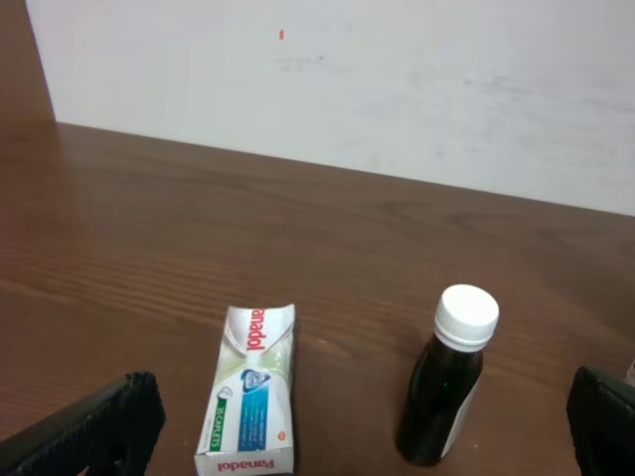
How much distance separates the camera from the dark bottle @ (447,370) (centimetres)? 22.0 cm.
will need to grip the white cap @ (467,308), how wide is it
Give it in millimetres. 28 mm.
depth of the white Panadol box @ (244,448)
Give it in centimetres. 22.4 cm.
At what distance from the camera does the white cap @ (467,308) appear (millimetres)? 213 mm.
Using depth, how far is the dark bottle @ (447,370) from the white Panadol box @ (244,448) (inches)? 4.5 in.
